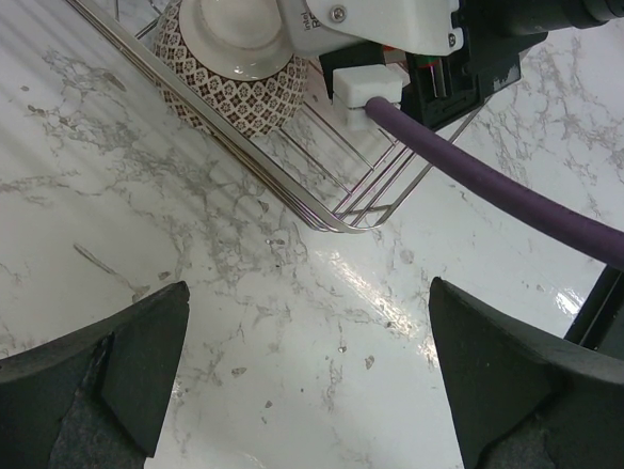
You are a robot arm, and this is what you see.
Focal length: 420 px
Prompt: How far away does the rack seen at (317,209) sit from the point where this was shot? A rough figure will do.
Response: 0.23 metres

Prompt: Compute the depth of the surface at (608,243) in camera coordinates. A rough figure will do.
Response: 0.09 metres

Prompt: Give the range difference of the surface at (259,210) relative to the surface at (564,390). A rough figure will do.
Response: 0.26 metres

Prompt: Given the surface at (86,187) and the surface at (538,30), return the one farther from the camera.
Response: The surface at (86,187)

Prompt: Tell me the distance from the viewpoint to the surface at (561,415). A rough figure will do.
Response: 0.07 metres

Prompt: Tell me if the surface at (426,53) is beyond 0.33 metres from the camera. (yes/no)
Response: No

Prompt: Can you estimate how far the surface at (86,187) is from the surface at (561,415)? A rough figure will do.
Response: 0.32 metres

